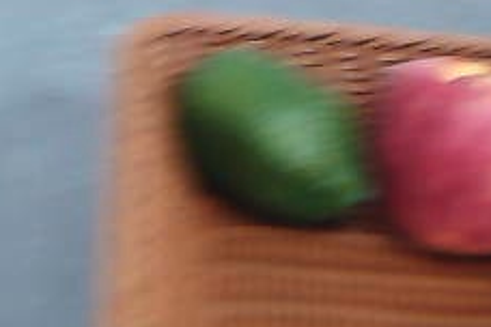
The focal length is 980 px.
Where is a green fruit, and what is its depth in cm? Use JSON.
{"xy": [272, 140], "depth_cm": 35.3}
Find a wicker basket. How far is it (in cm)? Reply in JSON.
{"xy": [229, 302], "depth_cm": 34.0}
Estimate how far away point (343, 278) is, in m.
0.360
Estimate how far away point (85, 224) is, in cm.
38.7
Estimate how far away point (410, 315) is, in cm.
34.6
